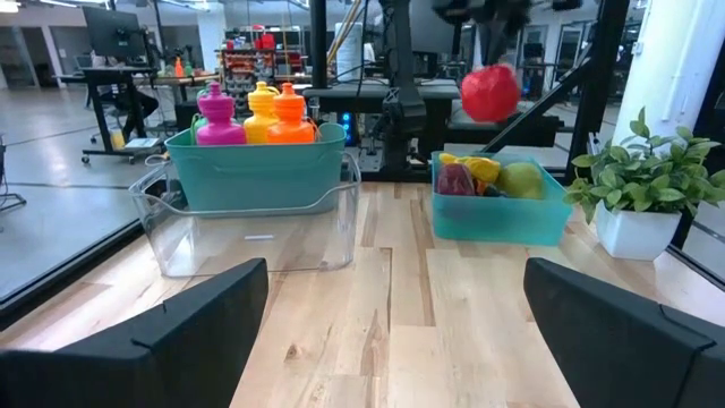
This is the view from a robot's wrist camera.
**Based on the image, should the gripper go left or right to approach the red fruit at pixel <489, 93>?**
Right

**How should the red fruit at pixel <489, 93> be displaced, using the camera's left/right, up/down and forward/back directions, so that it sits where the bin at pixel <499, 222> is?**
1.8 cm right; 16.9 cm down; 1.9 cm forward

